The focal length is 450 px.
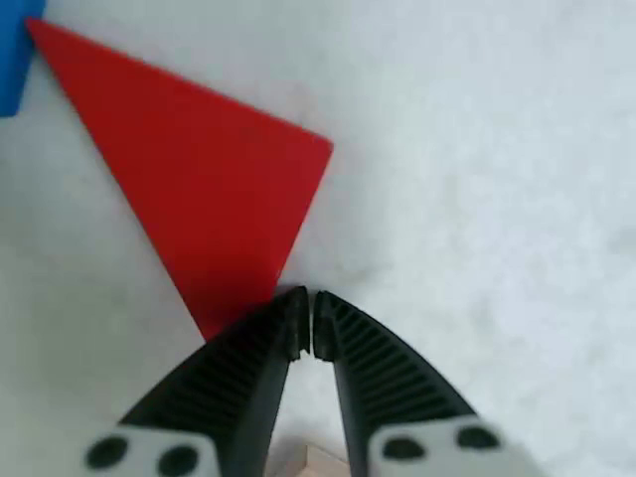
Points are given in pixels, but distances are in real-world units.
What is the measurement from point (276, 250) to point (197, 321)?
0.107 ft

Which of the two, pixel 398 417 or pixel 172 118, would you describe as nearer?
pixel 398 417

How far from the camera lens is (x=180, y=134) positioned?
11.3cm

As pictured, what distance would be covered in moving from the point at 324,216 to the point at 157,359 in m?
0.068

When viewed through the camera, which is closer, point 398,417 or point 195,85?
point 398,417

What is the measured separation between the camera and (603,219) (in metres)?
0.124

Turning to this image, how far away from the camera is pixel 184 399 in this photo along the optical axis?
0.088m

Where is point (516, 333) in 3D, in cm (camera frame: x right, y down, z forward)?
(5.6, 2.9, 13.6)

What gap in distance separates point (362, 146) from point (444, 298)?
2.02 inches

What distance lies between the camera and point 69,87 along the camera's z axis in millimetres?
109

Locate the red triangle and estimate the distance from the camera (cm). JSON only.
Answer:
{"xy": [199, 188], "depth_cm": 11.8}

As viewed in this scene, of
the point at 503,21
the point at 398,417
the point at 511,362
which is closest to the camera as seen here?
the point at 398,417

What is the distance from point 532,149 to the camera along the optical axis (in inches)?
4.58

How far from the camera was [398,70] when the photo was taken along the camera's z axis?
11.1cm

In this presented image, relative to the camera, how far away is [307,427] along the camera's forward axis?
0.148 meters

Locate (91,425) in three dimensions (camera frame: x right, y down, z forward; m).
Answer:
(-0.077, 0.060, 0.144)

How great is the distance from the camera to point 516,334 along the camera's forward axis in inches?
5.38

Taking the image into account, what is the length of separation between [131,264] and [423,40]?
0.098 meters
